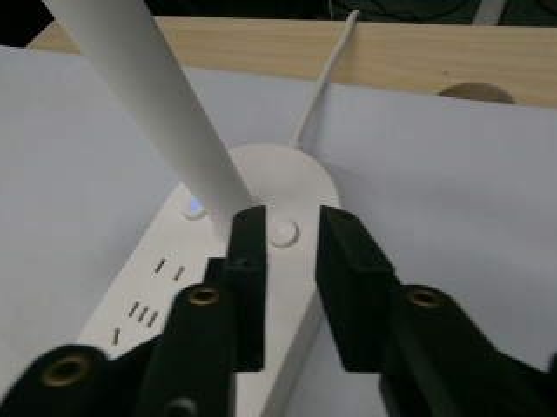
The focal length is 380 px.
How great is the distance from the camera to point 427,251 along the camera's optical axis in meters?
0.188

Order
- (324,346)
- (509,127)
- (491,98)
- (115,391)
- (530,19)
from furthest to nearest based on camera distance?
(530,19)
(491,98)
(509,127)
(324,346)
(115,391)

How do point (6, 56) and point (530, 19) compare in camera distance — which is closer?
point (6, 56)

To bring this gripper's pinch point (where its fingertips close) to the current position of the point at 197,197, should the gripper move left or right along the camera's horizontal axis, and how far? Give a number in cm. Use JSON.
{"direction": "left", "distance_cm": 3.5}

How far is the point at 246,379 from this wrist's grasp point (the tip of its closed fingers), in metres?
0.071

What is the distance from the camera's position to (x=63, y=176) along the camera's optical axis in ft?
0.952

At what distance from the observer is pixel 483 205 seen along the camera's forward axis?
19.3 centimetres

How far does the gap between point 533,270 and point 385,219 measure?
66 mm

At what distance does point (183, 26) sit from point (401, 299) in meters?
0.414

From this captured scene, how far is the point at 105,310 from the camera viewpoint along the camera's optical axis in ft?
0.591

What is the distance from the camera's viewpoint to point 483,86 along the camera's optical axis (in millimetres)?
258

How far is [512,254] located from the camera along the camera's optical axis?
176mm

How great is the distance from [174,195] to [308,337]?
10.4 centimetres

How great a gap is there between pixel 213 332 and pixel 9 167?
34.6cm

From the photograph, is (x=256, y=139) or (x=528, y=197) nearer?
(x=528, y=197)

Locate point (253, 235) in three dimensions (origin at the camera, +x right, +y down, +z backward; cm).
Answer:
(-0.6, 0.6, -9.0)

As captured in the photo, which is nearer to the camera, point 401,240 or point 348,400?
point 348,400

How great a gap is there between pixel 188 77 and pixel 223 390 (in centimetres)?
30.7

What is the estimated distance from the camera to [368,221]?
0.204 metres

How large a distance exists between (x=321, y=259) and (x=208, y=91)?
23.3 centimetres

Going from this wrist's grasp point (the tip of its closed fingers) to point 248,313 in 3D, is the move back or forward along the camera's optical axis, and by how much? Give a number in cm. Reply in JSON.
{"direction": "back", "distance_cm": 3.6}

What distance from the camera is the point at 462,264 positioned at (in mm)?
181

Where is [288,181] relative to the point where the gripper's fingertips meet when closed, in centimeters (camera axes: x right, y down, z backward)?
(0.3, -2.0, -8.1)

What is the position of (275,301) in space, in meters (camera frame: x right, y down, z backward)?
(-0.001, 0.040, -0.161)

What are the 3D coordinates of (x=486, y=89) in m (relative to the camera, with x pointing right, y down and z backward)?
(0.135, -0.078, -0.255)

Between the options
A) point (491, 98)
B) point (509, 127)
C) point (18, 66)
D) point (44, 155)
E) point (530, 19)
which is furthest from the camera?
point (530, 19)

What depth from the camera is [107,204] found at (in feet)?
0.857
